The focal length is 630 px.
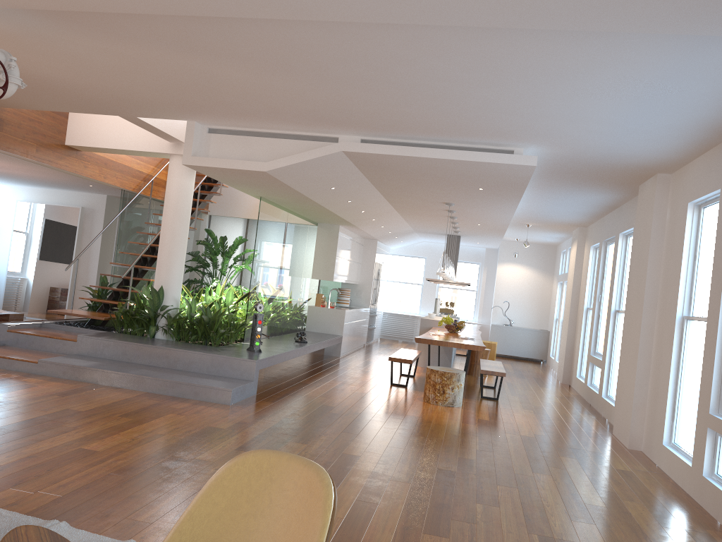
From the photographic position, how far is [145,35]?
4002 mm

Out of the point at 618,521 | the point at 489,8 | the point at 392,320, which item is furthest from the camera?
the point at 392,320

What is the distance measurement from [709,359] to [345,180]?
4124 mm

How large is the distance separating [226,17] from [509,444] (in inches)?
167

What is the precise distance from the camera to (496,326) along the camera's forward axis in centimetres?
1436

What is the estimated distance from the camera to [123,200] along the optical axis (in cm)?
933

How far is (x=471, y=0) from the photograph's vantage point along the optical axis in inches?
112

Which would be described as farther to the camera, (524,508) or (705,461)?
(705,461)

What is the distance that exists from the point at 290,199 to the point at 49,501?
5326 mm

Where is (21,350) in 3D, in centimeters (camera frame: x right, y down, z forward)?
(-374, 87, 688)

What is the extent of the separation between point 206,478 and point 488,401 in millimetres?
4887

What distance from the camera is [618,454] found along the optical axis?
228 inches

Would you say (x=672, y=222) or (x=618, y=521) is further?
(x=672, y=222)

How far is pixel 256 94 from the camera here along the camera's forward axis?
16.5 ft

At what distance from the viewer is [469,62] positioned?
3.81 metres

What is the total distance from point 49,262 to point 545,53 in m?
10.2

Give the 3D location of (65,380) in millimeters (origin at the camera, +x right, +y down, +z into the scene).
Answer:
(-2927, 1085, 6187)

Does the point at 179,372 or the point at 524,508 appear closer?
the point at 524,508

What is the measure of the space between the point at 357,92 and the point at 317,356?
21.0ft

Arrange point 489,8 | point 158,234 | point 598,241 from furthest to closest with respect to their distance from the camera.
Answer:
point 598,241
point 158,234
point 489,8

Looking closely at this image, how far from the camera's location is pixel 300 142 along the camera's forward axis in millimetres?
6160

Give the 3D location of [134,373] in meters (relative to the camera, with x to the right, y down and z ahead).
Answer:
(-2.24, 1.01, 6.17)

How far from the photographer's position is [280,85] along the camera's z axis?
4.71 meters
